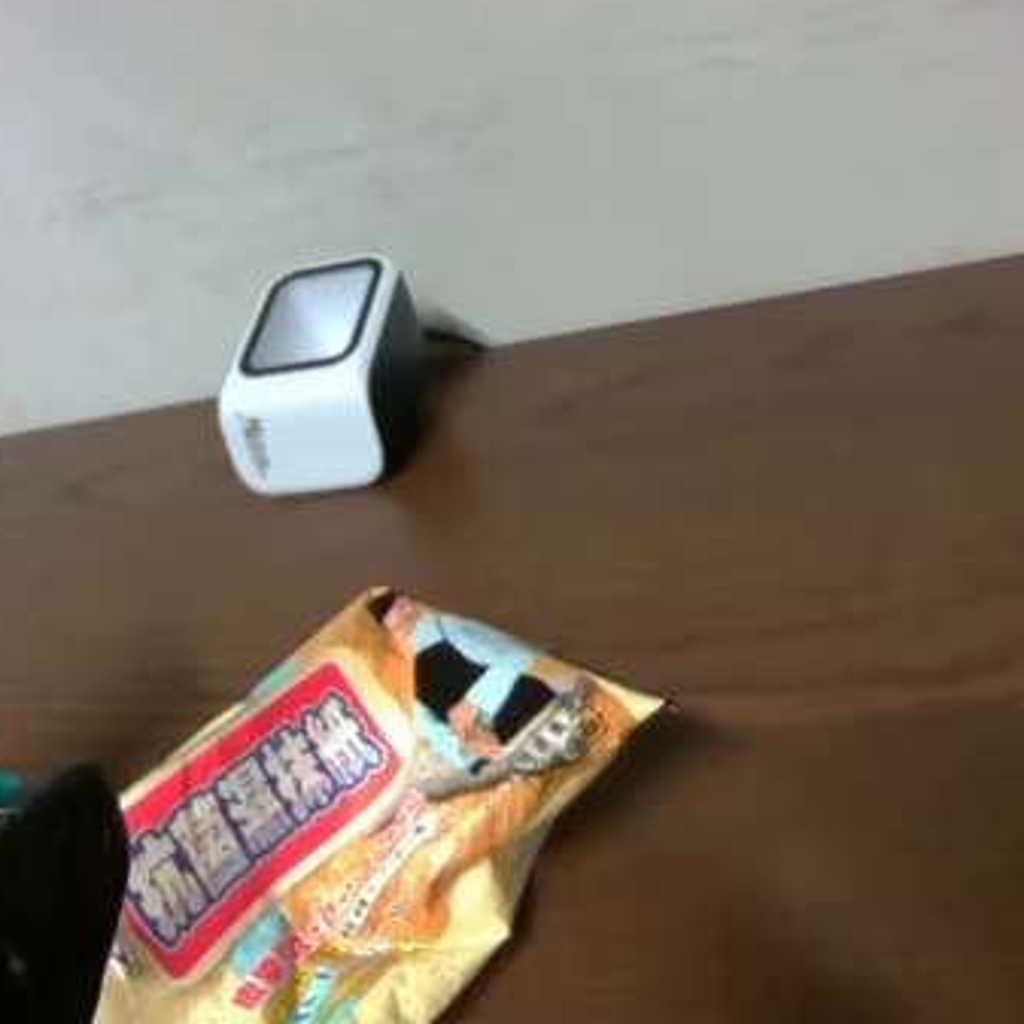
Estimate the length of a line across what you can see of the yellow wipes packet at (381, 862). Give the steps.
Physical span ≈ 9.7 cm
Endpoints: (194, 738), (500, 941)
Span in the image = √((500 - 194)² + (941 - 738)²) = 367 px
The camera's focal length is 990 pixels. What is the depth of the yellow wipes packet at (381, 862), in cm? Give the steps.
Distance from the camera = focal length × physical span / span in the image = 990 × 9.7 / 367 = 26.2 cm
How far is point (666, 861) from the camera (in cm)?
27.7
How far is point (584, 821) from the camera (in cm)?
29.5
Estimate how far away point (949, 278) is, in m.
0.552
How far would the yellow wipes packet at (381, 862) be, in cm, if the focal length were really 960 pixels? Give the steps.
Distance from the camera = focal length × physical span / span in the image = 960 × 9.7 / 367 = 25.4 cm
